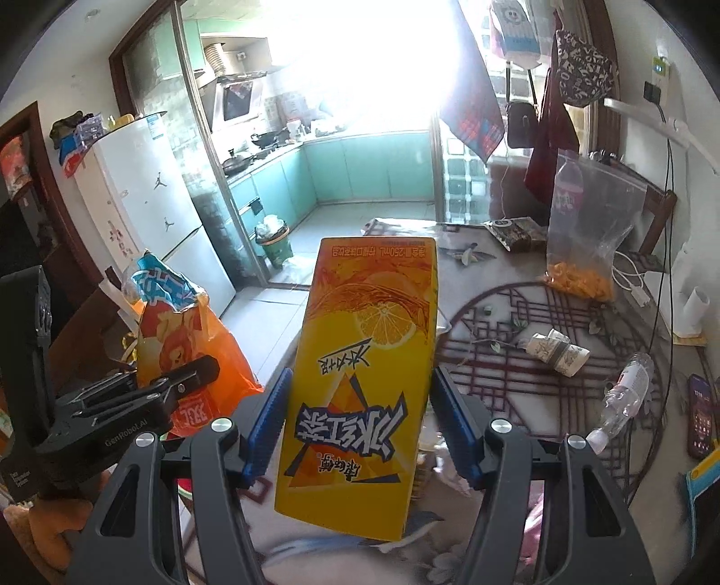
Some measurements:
distance from the spot at pixel 188,215 to the spot at pixel 443,149? (Unit: centimeters)
=> 147.9 cm
distance from the spot at pixel 371,507 to the spot at pixel 160,482? (Unit: centimeters)
=> 7.1 cm
distance from the spot at pixel 278,383 to the spot at pixel 472,313? (Unit: centimeters)
=> 40.9 cm
Distance of the spot at pixel 188,215 from camera < 60 cm? Yes or no?
=> no
What's the range from the camera to the spot at pixel 443,149? (Unit: centimeters)
=> 97.1 cm
Estimate the camera's range to the spot at pixel 160,482. (Unit: centimeters)
=> 4.8 cm
The spot at pixel 472,313: how much farther than the spot at pixel 371,507? (Unit: centimeters)
=> 36.5 cm
